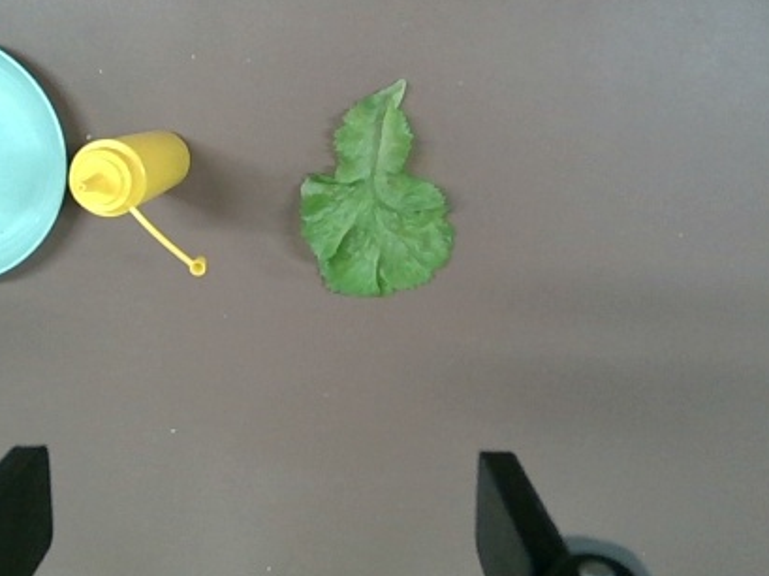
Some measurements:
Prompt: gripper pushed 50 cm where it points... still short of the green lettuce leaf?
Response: no

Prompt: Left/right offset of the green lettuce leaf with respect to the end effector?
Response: 6.2 cm right or so.

